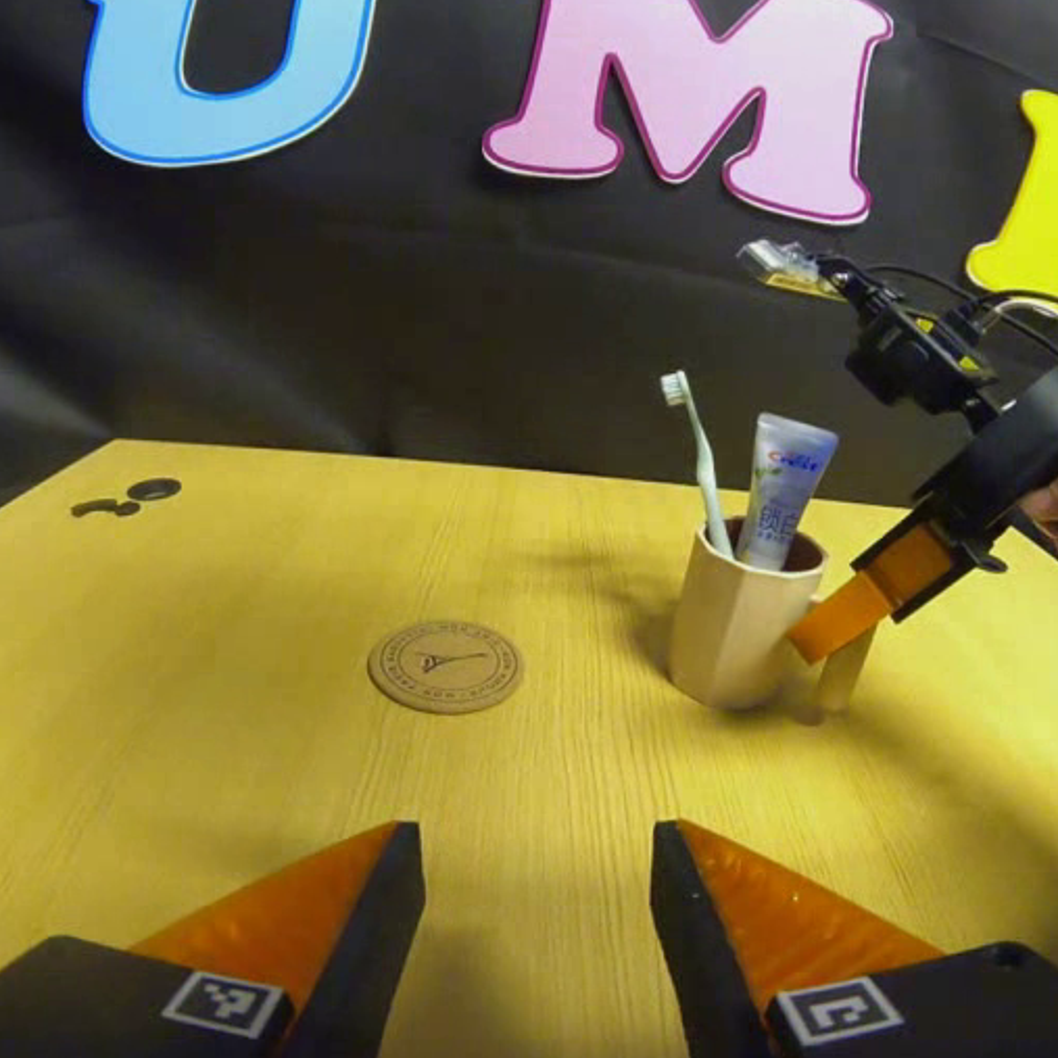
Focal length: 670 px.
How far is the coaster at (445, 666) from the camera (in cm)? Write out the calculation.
Physical span ≈ 9.3 cm
Edge pixels: (368, 667), (524, 667)
Span in the image = 524 - 368 = 156 px
Depth = focal length × physical span / span in the image = 670 × 9.3 / 156 = 39.9 cm
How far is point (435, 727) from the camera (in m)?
0.34
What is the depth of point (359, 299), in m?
0.57
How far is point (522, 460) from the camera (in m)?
0.70
